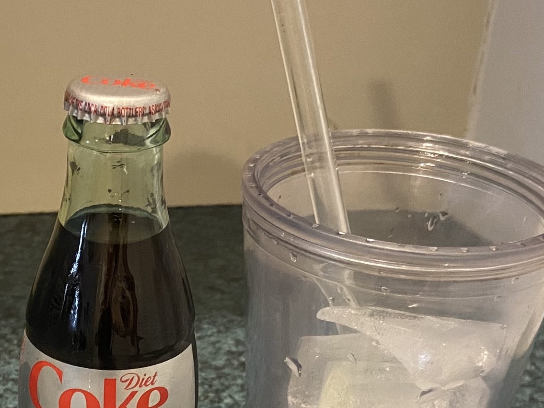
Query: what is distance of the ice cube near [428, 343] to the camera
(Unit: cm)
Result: 39.0
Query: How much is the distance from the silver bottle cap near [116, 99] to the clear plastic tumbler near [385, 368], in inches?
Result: 4.8
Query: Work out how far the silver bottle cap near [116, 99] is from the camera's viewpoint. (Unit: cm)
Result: 34.6
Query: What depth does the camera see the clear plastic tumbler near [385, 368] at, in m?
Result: 0.398
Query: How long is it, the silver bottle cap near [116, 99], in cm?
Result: 2.8
